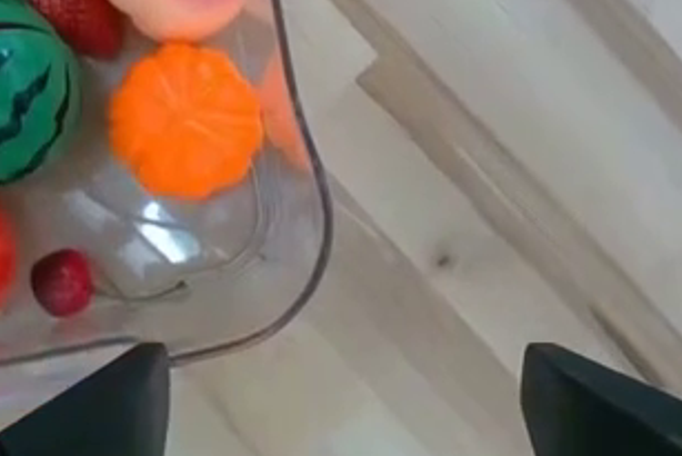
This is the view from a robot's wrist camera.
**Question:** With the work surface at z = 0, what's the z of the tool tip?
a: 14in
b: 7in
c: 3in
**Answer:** b: 7in

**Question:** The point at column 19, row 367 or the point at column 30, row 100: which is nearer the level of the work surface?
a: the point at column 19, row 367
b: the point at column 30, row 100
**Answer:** a: the point at column 19, row 367

